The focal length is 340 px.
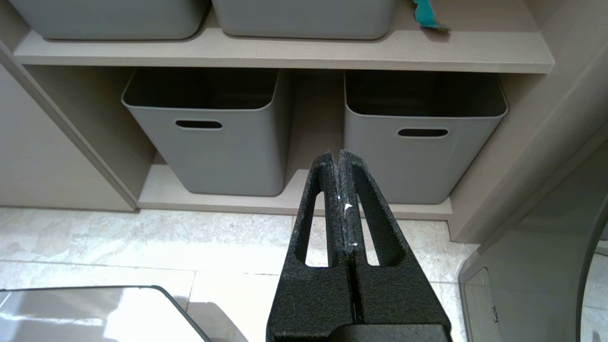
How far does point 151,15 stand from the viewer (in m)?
0.436

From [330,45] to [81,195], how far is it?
661mm

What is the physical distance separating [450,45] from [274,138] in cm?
32.5

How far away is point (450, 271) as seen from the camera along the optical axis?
0.736 meters

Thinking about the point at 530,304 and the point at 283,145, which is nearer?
the point at 530,304

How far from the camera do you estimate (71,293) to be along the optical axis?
478 mm

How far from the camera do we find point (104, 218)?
836 mm

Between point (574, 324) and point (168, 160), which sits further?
point (168, 160)

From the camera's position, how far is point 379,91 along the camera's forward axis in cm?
85.6

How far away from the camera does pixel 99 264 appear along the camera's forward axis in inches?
30.36

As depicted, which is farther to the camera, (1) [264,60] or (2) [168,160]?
(2) [168,160]

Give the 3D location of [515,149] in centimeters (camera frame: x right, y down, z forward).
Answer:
(33.0, -3.3, 52.7)

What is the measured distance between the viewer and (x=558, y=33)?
429 mm

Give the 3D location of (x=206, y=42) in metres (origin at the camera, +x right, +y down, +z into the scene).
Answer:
(-0.136, -0.177, 0.474)

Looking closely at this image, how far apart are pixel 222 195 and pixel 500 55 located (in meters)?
0.626

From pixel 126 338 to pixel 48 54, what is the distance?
0.402 meters

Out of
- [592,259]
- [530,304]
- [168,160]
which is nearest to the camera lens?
[592,259]

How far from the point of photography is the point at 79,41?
48.1cm

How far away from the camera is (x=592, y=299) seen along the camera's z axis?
0.343m

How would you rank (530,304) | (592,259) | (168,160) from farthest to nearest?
(168,160) → (530,304) → (592,259)

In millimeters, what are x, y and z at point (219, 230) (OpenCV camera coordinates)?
(-201, 139, 810)

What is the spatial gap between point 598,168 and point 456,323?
1.480ft

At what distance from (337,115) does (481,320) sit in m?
0.587
